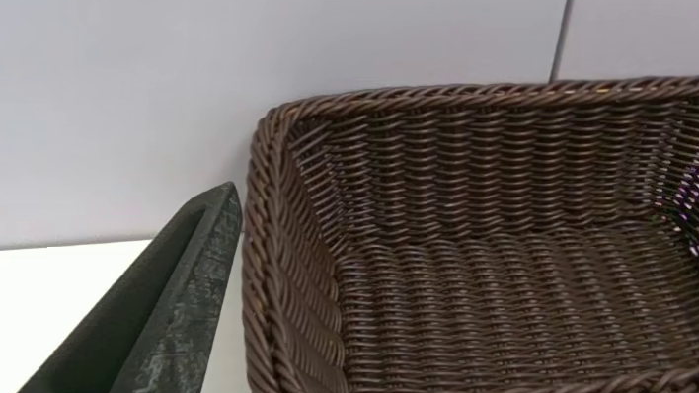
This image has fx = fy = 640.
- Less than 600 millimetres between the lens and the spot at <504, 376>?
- Yes.
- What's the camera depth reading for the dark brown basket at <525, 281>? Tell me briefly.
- Around 375 millimetres.
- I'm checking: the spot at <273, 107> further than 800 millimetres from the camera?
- No.
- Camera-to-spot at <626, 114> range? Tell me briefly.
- 360 millimetres, roughly.
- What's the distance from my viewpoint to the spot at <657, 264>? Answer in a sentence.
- The depth is 378 millimetres.
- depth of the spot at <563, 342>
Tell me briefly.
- 343 millimetres or so.
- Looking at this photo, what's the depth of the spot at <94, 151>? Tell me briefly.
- Maybe 385 millimetres.
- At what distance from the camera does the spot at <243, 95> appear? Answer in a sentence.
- The depth is 362 millimetres.
